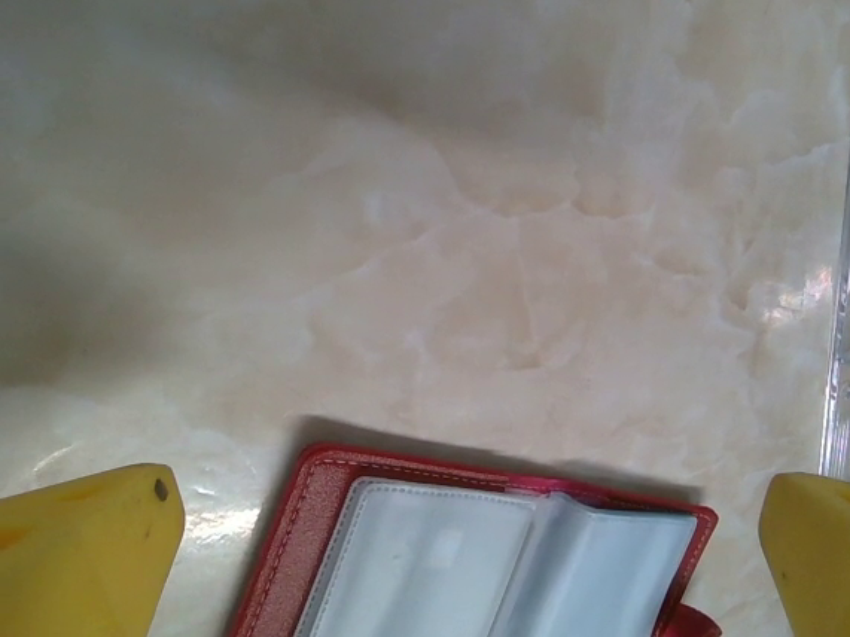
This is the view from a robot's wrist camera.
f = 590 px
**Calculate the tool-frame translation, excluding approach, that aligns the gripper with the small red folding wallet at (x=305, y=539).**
0.039 m to the left, 0.042 m down

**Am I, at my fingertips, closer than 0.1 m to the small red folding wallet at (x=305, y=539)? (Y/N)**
Y

